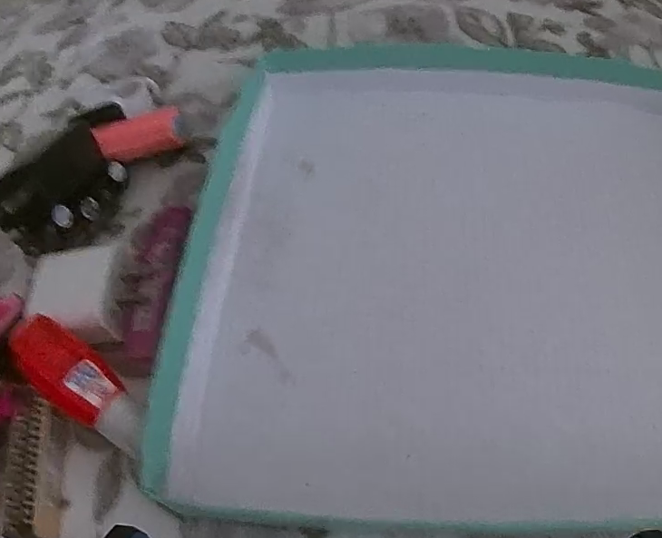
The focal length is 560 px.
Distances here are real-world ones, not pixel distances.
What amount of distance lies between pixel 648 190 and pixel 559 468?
0.497 feet

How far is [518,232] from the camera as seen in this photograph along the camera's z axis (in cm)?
23.7

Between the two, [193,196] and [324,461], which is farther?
[193,196]

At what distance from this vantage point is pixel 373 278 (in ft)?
0.765

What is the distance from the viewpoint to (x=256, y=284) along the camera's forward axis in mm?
240

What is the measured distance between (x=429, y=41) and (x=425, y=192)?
13.9 centimetres

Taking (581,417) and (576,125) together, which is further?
(576,125)

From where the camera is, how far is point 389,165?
27.0 cm

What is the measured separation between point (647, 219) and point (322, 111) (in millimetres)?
177

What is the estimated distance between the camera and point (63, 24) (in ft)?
1.507

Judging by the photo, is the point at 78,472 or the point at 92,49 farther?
the point at 92,49

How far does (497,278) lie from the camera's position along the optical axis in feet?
0.737

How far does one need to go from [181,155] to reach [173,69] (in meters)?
0.097

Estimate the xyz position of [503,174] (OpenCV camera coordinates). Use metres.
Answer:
(0.082, -0.047, 0.258)

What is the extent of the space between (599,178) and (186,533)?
0.244m

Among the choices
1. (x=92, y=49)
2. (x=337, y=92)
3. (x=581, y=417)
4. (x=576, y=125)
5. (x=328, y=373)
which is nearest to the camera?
(x=581, y=417)

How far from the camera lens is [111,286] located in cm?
22.9

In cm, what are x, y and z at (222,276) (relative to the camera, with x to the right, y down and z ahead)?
(-4.7, 0.2, 24.3)

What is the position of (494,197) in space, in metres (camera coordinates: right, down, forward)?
(0.075, -0.035, 0.250)

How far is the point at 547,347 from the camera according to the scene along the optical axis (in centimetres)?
20.4

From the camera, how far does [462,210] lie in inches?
9.78

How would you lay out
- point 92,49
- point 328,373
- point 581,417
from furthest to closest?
point 92,49, point 328,373, point 581,417

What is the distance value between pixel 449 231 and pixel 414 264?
23 mm
